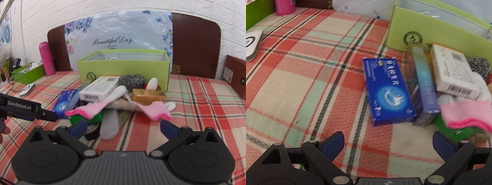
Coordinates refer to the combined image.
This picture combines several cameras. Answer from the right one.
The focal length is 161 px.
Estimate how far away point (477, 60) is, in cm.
25.2
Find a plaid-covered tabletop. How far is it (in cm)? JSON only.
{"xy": [282, 81], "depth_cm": 20.2}
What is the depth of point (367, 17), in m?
0.393
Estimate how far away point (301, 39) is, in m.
0.271
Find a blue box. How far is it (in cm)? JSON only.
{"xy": [388, 90], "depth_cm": 21.3}
